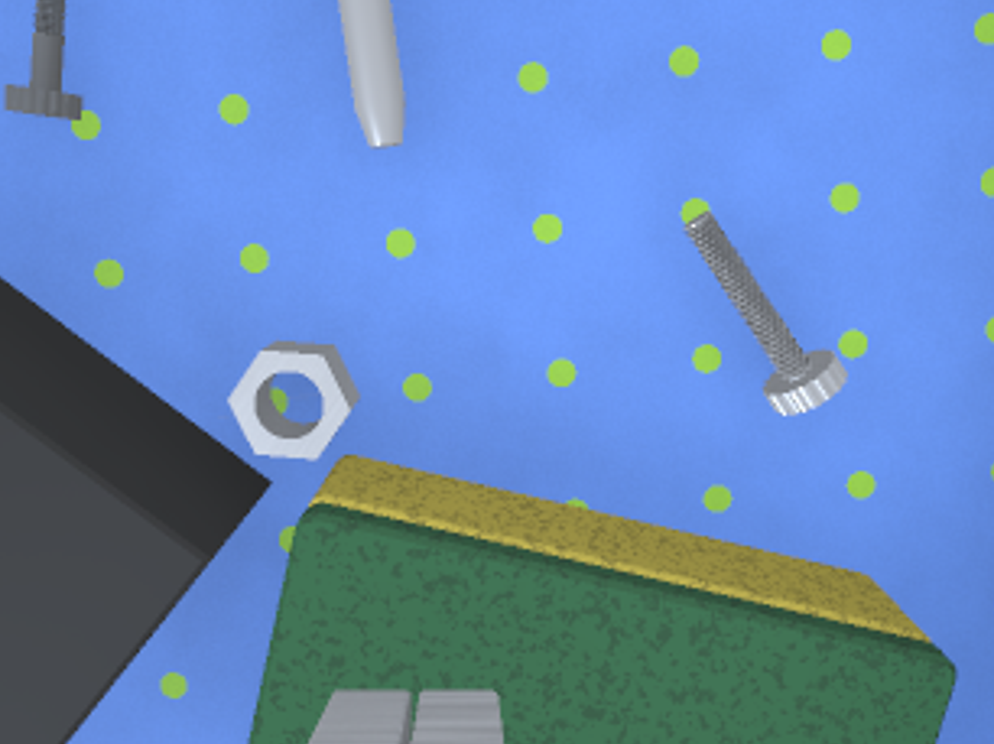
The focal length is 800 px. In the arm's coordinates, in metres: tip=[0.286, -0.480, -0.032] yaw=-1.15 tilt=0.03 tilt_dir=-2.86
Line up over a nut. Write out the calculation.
Nut: pixel (271, 420)
Going straight down, the gripper lands at: (433, 632)
Offset right in the picture ≈ -0.033 m
Offset up in the picture ≈ 0.027 m
Picture right, in the arm's axes = (cos(yaw), sin(yaw)) = (cos(-1.15), sin(-1.15)) = (0.408, -0.913)
Picture up, in the arm's axes = (-sin(yaw), cos(yaw)) = (0.913, 0.408)
Move = offset right × picture right + offset up × picture up = -0.033 × (0.408, -0.913) + 0.027 × (0.913, 0.408) = (0.011, 0.041) m
Goal = tip + move = (0.286, -0.480) + (0.011, 0.041) = (0.297, -0.439) m
Distance to move = √(0.011² + 0.041²) = 0.042 m
Lined up already (within 0.02 m)? 0.042 ≥ 0.02, so no
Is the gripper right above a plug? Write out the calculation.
Plug: pixel (368, 21)
Going straight down, the gripper lands at: (433, 632)
Offset right in the picture ≈ -0.013 m
Offset up in the picture ≈ 0.098 m
Picture right, in the arm's axes = (cos(yaw), sin(yaw)) = (cos(-1.15), sin(-1.15)) = (0.408, -0.913)
Picture up, in the arm's axes = (-sin(yaw), cos(yaw)) = (0.913, 0.408)
Move = offset right × picture right + offset up × picture up = -0.013 × (0.408, -0.913) + 0.098 × (0.913, 0.408) = (0.084, 0.052) m
Goal = tip + move = (0.286, -0.480) + (0.084, 0.052) = (0.370, -0.428) m
Distance to move = √(0.084² + 0.052²) = 0.099 m
Lined up (within 0.02 m)? 0.099 ≥ 0.02, so no
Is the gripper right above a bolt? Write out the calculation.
Bolt: pixel (794, 368)
Going straight down, the gripper lands at: (433, 632)
Offset right in the picture ≈ 0.063 m
Offset up in the picture ≈ 0.038 m
Picture right, in the arm's axes = (cos(yaw), sin(yaw)) = (cos(-1.15), sin(-1.15)) = (0.408, -0.913)
Picture up, in the arm's axes = (-sin(yaw), cos(yaw)) = (0.913, 0.408)
Move = offset right × picture right + offset up × picture up = 0.063 × (0.408, -0.913) + 0.038 × (0.913, 0.408) = (0.060, -0.042) m
Goal = tip + move = (0.286, -0.480) + (0.060, -0.042) = (0.346, -0.522) m
Distance to move = √(0.060² + (-0.042)²) = 0.073 m
Lined up (within 0.02 m)? 0.073 ≥ 0.02, so no
